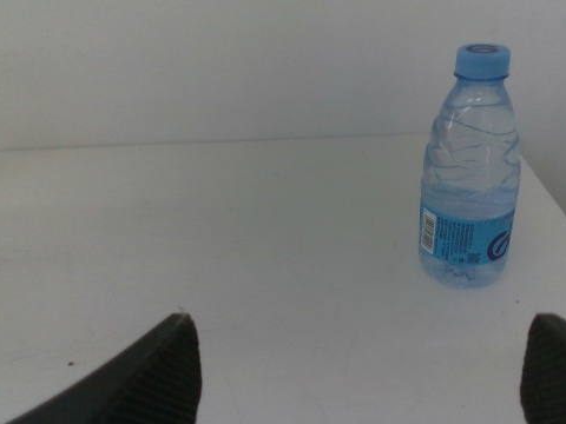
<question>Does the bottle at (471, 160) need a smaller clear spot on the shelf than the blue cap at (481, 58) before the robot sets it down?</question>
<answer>no</answer>
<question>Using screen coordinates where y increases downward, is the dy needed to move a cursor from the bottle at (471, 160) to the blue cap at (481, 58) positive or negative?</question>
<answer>negative</answer>
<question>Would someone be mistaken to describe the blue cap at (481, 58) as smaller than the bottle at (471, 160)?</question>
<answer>no</answer>
